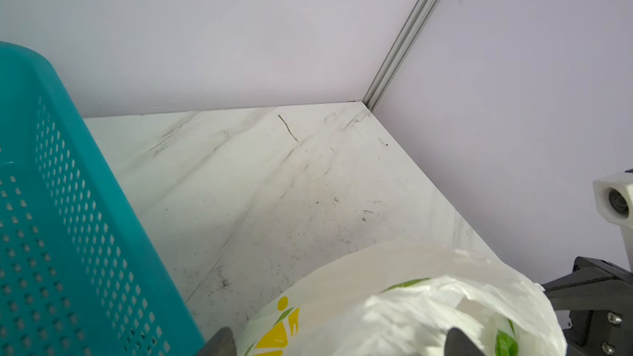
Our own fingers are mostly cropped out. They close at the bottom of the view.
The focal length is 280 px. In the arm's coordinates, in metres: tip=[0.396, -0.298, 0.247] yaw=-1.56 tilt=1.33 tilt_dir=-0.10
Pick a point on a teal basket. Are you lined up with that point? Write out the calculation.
Teal basket: pixel (75, 331)
Spot straight below the gripper: below the image
Gap right in the image ≈ -0.138 m
Gap up in the image ≈ 0.062 m
Image right, in the arm's axes = (cos(yaw), sin(yaw)) = (cos(-1.56), sin(-1.56)) = (0.011, -1.000)
Image up, in the arm's axes = (-sin(yaw), cos(yaw)) = (1.000, 0.011)
Move = gap right × image right + gap up × image up = -0.138 × (0.011, -1.000) + 0.062 × (1.000, 0.011) = (0.060, 0.139) m
Goal = tip + move = (0.396, -0.298) + (0.060, 0.139) = (0.456, -0.159) m
Length of the move = √(0.060² + 0.139²) = 0.151 m
Lined up (within 0.02 m)? 0.151 ≥ 0.02, so no
